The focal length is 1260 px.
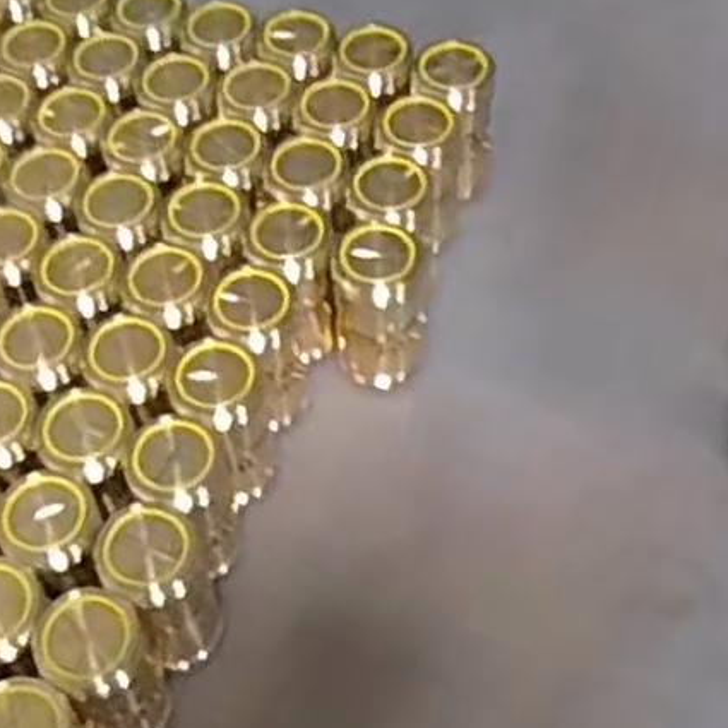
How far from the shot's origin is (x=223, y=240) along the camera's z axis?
0.45m

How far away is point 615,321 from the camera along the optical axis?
491mm

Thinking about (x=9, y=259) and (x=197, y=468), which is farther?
(x=9, y=259)

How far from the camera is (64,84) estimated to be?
1.606 feet

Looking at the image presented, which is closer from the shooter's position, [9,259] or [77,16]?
[9,259]

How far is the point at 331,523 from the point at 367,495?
0.02 meters

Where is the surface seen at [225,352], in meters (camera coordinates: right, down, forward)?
(-0.046, -0.004, 0.412)

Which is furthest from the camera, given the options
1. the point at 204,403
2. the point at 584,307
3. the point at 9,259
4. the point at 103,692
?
the point at 584,307

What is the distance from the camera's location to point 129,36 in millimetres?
504

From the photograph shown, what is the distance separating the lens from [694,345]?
48.3 cm

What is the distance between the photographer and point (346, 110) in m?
0.48

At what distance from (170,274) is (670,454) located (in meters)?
0.19

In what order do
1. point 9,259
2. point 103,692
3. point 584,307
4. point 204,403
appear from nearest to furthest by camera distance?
point 103,692, point 204,403, point 9,259, point 584,307

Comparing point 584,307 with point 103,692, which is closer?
point 103,692

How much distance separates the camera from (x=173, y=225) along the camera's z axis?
45.0 cm

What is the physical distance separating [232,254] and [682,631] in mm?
198

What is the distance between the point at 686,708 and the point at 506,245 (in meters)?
0.19

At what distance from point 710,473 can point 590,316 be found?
0.08m

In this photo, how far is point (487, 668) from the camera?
1.353 ft

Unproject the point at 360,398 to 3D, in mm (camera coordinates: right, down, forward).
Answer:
(-1, 13, 473)

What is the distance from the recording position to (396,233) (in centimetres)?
43.5

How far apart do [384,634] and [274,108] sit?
0.659 feet

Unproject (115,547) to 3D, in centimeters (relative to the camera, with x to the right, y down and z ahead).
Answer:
(-7.5, 5.5, 37.4)
